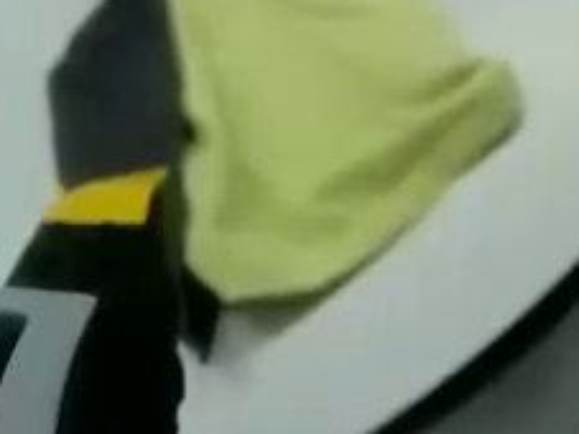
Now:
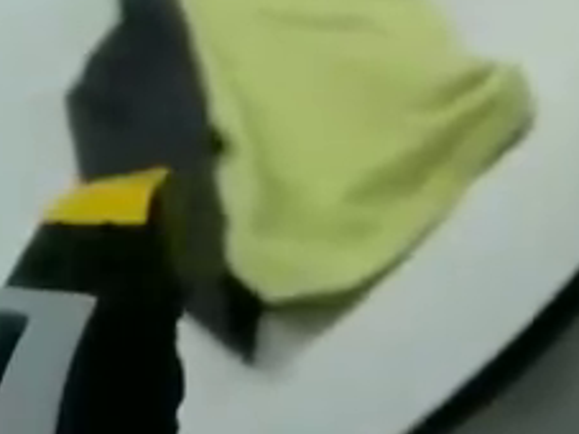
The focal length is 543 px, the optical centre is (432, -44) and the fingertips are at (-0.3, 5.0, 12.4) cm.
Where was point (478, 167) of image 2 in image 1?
[460, 165]
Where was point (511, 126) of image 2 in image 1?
[498, 124]
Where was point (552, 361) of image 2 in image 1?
[540, 358]
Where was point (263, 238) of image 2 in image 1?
[226, 234]
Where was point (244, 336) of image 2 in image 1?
[202, 334]
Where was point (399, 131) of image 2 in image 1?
[382, 125]
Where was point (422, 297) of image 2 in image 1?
[392, 297]
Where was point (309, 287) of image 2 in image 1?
[271, 286]
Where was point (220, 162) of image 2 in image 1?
[189, 151]
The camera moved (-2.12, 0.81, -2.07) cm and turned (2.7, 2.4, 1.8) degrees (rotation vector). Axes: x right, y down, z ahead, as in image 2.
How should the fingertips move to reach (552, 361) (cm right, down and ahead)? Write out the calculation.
Match in image 1: (540, 358)
Lens distortion: too large to triangulate
Depth ~ 23.2 cm
Right of the camera ~ 6.6 cm
Down from the camera ~ 22.2 cm
From the fingertips = (right, down, depth) - fingertips = (6.6, 22.2, 23.2) - (-0.3, 5.0, 12.4) = (6.9, 17.2, 10.8) cm
If I closed now, would that point be between the fingertips? no
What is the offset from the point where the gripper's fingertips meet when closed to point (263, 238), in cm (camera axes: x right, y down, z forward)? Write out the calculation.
Match in image 1: (226, 234)
Lens distortion: too large to triangulate
Depth ~ 25.0 cm
Right of the camera ~ -9.0 cm
Down from the camera ~ 14.9 cm
From the fingertips = (right, down, depth) - fingertips = (-9.0, 14.9, 25.0) - (-0.3, 5.0, 12.4) = (-8.7, 9.9, 12.6) cm
If I closed now, would that point be between the fingertips? no
